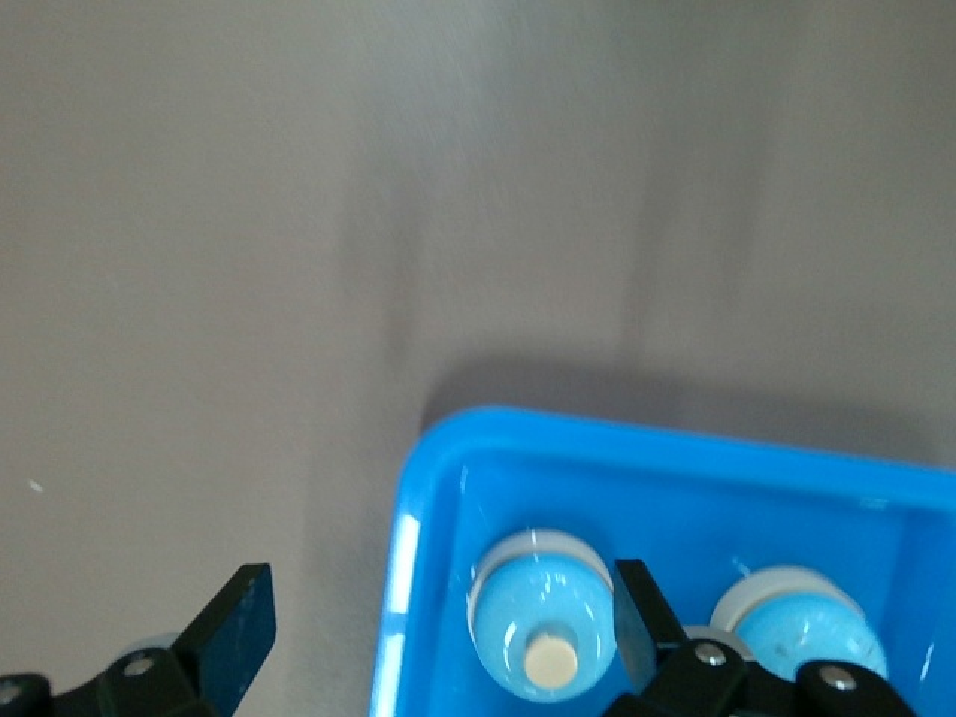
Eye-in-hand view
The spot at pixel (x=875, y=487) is 0.03 metres above the tabletop.
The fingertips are 0.08 metres off the tabletop.
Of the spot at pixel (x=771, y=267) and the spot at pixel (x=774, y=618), the spot at pixel (x=771, y=267) is lower.
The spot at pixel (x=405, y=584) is 0.04 metres above the tabletop.
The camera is 0.24 metres above the tabletop.
